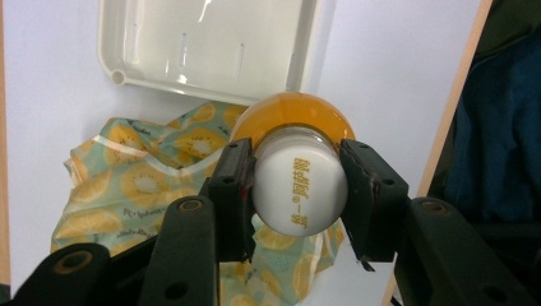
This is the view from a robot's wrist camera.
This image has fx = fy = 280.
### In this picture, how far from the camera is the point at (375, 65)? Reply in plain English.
The point at (375, 65) sits 294 mm from the camera.

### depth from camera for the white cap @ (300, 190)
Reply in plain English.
Measured from the camera, the white cap @ (300, 190) is 89 mm away.

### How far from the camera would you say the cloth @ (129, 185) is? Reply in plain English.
The distance from the camera to the cloth @ (129, 185) is 250 mm.

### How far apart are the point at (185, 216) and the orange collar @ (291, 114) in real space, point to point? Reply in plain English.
Going straight from the point at (185, 216) to the orange collar @ (291, 114) covers 67 mm.

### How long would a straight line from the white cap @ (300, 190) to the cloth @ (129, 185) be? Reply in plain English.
The estimated distance from the cloth @ (129, 185) to the white cap @ (300, 190) is 212 mm.

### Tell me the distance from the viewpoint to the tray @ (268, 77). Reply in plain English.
In this image, the depth of the tray @ (268, 77) is roughly 299 mm.

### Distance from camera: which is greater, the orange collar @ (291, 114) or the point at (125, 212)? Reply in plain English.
Looking at the orange collar @ (291, 114) and the point at (125, 212), the one further back is the point at (125, 212).

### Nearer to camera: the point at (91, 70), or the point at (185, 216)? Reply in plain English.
When the point at (91, 70) and the point at (185, 216) are compared by distance to the camera, the closer is the point at (185, 216).

